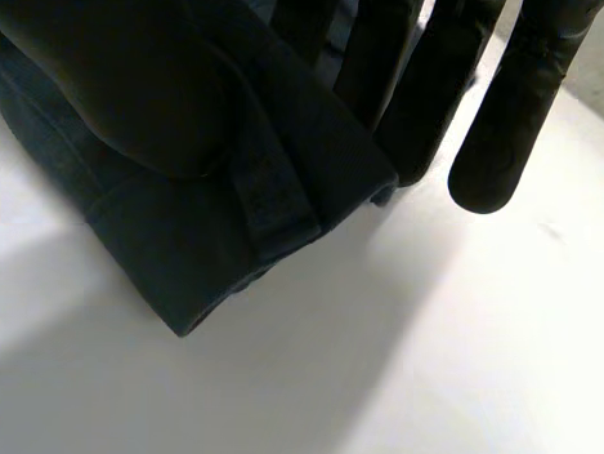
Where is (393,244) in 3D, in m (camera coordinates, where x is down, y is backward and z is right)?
(0.007, -0.200, 0.036)

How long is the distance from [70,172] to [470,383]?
139 mm

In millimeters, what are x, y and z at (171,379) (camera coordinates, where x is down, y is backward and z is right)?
(36, -124, -31)

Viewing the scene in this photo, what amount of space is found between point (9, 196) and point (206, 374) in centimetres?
7.0

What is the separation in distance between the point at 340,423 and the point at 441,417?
0.04 meters

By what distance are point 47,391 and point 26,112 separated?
76mm

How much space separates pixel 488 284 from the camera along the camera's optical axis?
212mm

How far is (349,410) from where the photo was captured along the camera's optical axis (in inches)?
5.54

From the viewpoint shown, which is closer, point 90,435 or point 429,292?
point 90,435

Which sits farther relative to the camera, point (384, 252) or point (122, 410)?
point (384, 252)

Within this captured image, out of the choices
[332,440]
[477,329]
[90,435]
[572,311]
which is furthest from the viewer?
[572,311]

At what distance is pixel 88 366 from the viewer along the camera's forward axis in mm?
118

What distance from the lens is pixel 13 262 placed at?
0.13m

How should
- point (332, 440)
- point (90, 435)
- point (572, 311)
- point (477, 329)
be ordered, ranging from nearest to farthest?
point (90, 435) < point (332, 440) < point (477, 329) < point (572, 311)

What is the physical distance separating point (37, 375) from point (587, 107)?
634 millimetres

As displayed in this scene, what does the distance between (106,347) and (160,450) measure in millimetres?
27

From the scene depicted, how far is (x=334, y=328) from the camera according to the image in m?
0.16

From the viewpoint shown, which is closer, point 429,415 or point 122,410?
point 122,410

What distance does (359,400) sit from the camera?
5.69 inches

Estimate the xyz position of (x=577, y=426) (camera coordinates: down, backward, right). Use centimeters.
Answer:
(7.1, -17.8, 9.8)

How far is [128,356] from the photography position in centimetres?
12.4

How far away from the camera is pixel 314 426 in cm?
13.3

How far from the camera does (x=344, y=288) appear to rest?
0.562 ft
